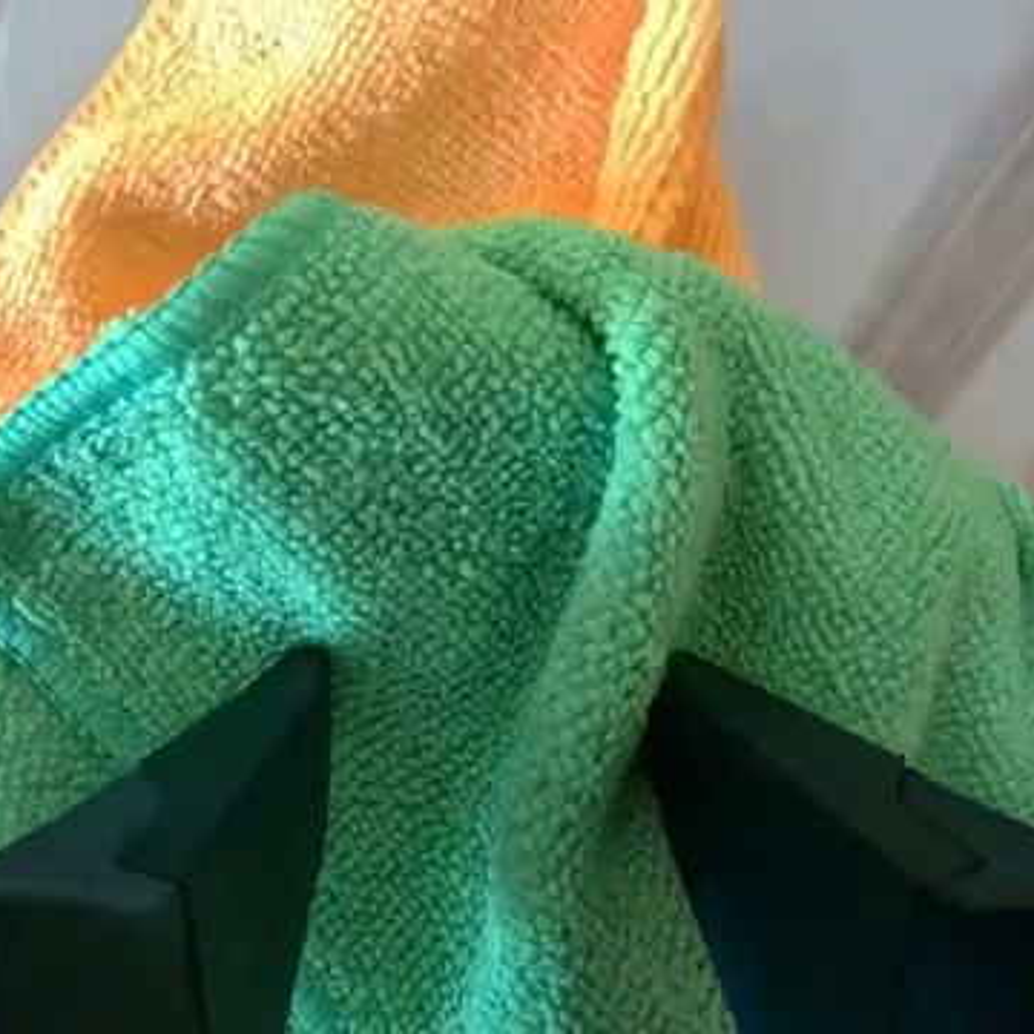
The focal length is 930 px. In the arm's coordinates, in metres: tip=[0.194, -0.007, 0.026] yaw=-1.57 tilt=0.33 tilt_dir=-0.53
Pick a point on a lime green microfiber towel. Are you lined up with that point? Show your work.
Lime green microfiber towel: at (458, 460)
Going straight down, the gripper lands at: (493, 688)
Error right in the image ≈ -0.007 m
Error up in the image ≈ 0.026 m
Image right, in the arm's axes = (cos(yaw), sin(yaw)) = (cos(-1.57), sin(-1.57)) = (0.001, -1.000)
Image up, in the arm's axes = (-sin(yaw), cos(yaw)) = (1.000, 0.001)
Move = error right * image right + error up * image up = -0.007 * (0.001, -1.000) + 0.026 * (1.000, 0.001) = (0.026, 0.007) m
New position = tip + move = (0.194, -0.007) + (0.026, 0.007) = (0.220, 0.000) m
Length of the move = sqrt(0.026^2 + 0.007^2) = 0.027 m
Lined up (within 0.02 m)? 0.027 >= 0.02, so no
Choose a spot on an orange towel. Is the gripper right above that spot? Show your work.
Orange towel: at (199, 173)
Going straight down, the gripper lands at: (493, 688)
Error right in the image ≈ -0.034 m
Error up in the image ≈ 0.063 m
Image right, in the arm's axes = (cos(yaw), sin(yaw)) = (cos(-1.57), sin(-1.57)) = (0.001, -1.000)
Image up, in the arm's axes = (-sin(yaw), cos(yaw)) = (1.000, 0.001)
Move = error right * image right + error up * image up = -0.034 * (0.001, -1.000) + 0.063 * (1.000, 0.001) = (0.063, 0.034) m
New position = tip + move = (0.194, -0.007) + (0.063, 0.034) = (0.257, 0.027) m
Length of the move = sqrt(0.063^2 + 0.034^2) = 0.072 m
Lined up (within 0.02 m)? 0.072 >= 0.02, so no
